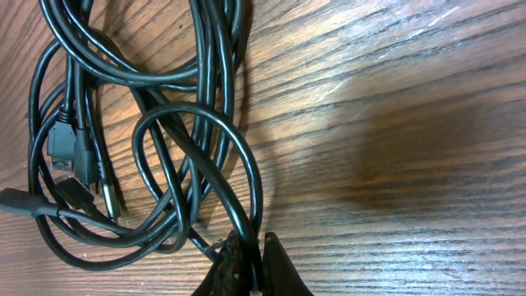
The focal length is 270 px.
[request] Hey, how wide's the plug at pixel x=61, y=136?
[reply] ~0.7 in.
